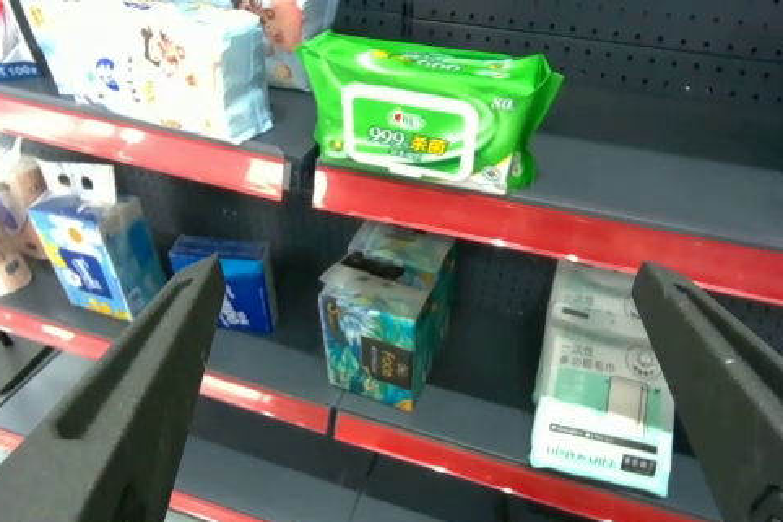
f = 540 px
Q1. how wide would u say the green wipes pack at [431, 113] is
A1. 11.0 centimeters.

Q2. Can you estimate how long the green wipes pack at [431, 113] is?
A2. 18.8 centimeters.

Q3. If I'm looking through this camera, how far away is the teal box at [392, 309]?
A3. 64.4 centimeters.

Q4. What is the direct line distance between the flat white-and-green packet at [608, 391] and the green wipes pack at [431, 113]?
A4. 46.3 centimeters.

